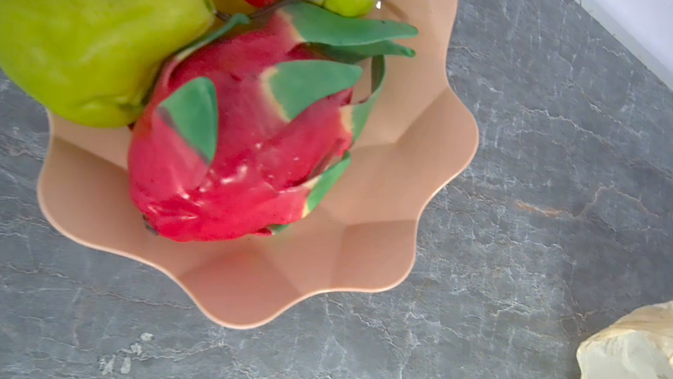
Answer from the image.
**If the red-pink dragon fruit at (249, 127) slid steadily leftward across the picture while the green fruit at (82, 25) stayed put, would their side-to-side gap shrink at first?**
yes

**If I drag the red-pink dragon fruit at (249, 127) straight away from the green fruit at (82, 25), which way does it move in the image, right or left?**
right

